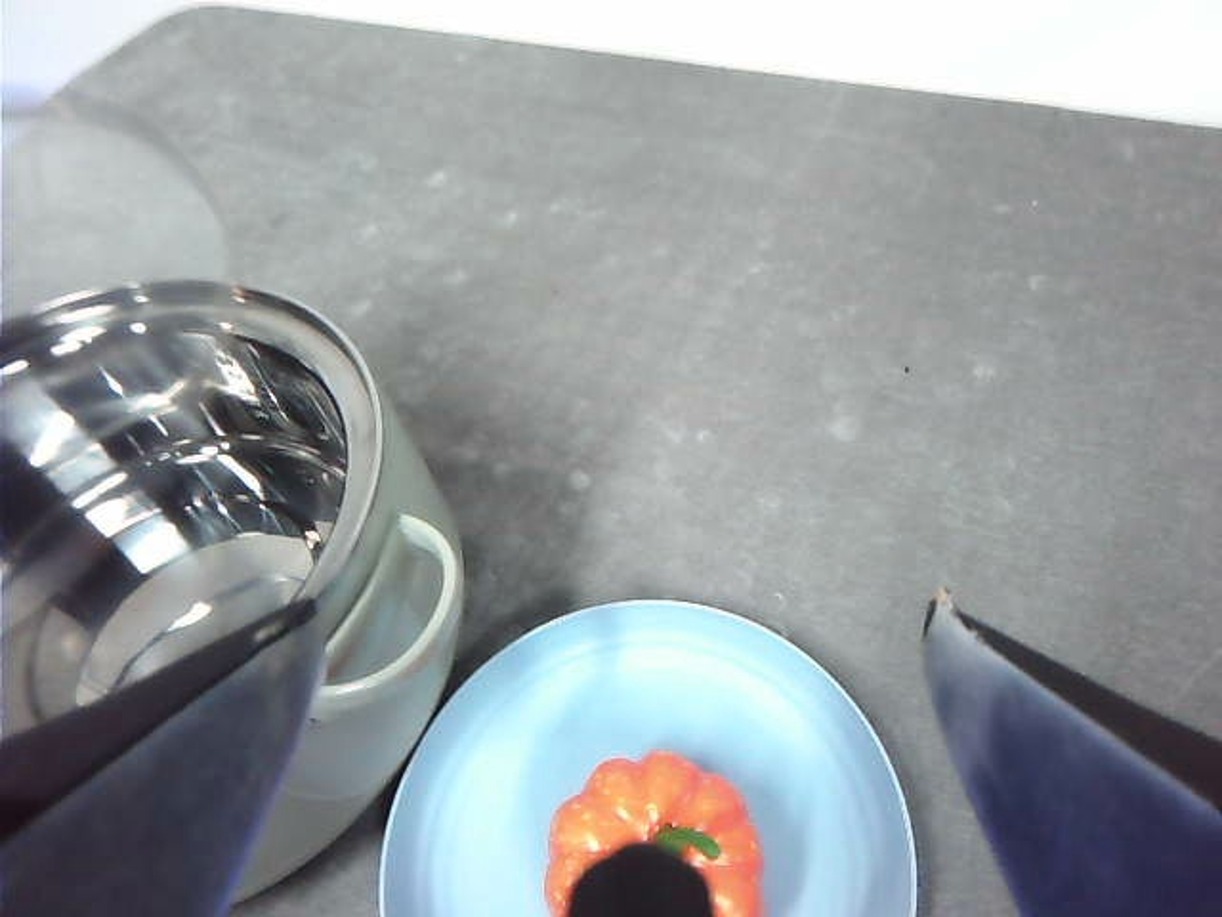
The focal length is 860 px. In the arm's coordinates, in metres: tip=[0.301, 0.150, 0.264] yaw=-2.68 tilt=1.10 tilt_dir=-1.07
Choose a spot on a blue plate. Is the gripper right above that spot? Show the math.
Blue plate: at (631, 707)
Spot straight below the gripper: below the picture
Error right in the picture ~ -0.012 m
Error up in the picture ~ 0.102 m
Picture right, in the arm's axes = (cos(yaw), sin(yaw)) = (cos(-2.68), sin(-2.68)) = (-0.895, -0.445)
Picture up, in the arm's axes = (-sin(yaw), cos(yaw)) = (0.445, -0.895)
Move = error right * picture right + error up * picture up = -0.012 * (-0.895, -0.445) + 0.102 * (0.445, -0.895) = (0.056, -0.086) m
Goal = tip + move = (0.301, 0.150) + (0.056, -0.086) = (0.357, 0.064) m
Length of the move = sqrt(0.056**2 + (-0.086)**2) = 0.103 m
Lined up (within 0.02 m)? 0.103 >= 0.02, so no
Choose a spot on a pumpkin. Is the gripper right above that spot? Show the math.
Pumpkin: at (659, 822)
Spot straight below the gripper: below the picture
Error right in the picture ~ 0.001 m
Error up in the picture ~ 0.034 m
Picture right, in the arm's axes = (cos(yaw), sin(yaw)) = (cos(-2.68), sin(-2.68)) = (-0.895, -0.445)
Picture up, in the arm's axes = (-sin(yaw), cos(yaw)) = (0.445, -0.895)
Move = error right * picture right + error up * picture up = 0.001 * (-0.895, -0.445) + 0.034 * (0.445, -0.895) = (0.014, -0.031) m
Goal = tip + move = (0.301, 0.150) + (0.014, -0.031) = (0.315, 0.119) m
Length of the move = sqrt(0.014**2 + (-0.031)**2) = 0.034 m
Lined up (within 0.02 m)? 0.034 >= 0.02, so no
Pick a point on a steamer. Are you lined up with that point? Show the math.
Steamer: at (363, 631)
Spot straight below the gripper: below the picture
Error right in the picture ~ -0.097 m
Error up in the picture ~ 0.081 m
Picture right, in the arm's axes = (cos(yaw), sin(yaw)) = (cos(-2.68), sin(-2.68)) = (-0.895, -0.445)
Picture up, in the arm's axes = (-sin(yaw), cos(yaw)) = (0.445, -0.895)
Move = error right * picture right + error up * picture up = -0.097 * (-0.895, -0.445) + 0.081 * (0.445, -0.895) = (0.123, -0.029) m
Goal = tip + move = (0.301, 0.150) + (0.123, -0.029) = (0.424, 0.121) m
Length of the move = sqrt(0.123**2 + (-0.029)**2) = 0.126 m
Lined up (within 0.02 m)? 0.126 >= 0.02, so no
